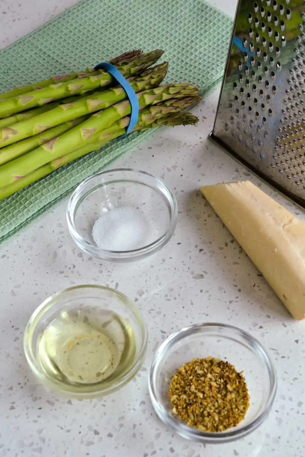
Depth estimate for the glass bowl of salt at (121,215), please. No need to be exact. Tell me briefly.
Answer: About 684 millimetres from the camera.
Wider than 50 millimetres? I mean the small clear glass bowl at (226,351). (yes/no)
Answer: Yes.
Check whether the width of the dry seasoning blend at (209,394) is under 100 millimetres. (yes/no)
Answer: Yes.
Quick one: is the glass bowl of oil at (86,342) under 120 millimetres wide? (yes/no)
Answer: Yes.
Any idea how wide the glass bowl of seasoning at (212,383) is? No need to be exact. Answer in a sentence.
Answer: It measures about 90 millimetres.
